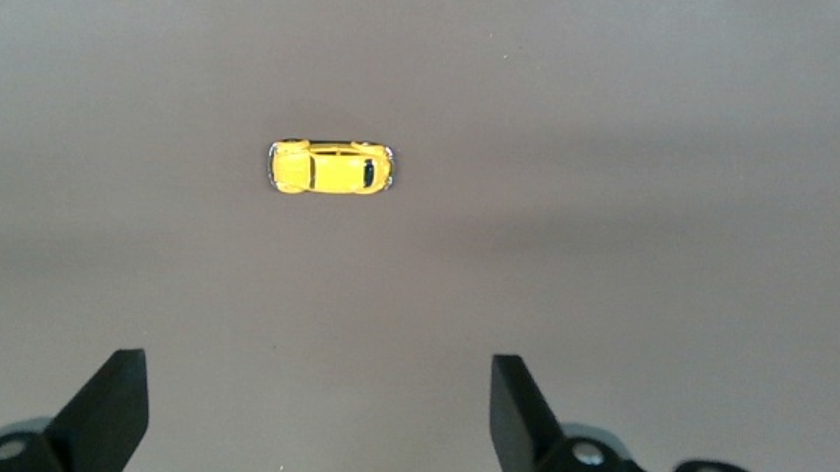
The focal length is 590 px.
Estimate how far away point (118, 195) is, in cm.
54.4
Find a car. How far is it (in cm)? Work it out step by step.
Position in the image: (330, 168)
Opposite edges: (268, 167), (394, 167)
Size in the image = 394 − 268 = 126 px
Actual size ≈ 11.3 cm
Depth = focal length × actual size / size in the image = 590 × 11.3 / 126 = 52.9 cm
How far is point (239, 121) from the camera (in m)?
0.533
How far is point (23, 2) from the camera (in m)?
0.506
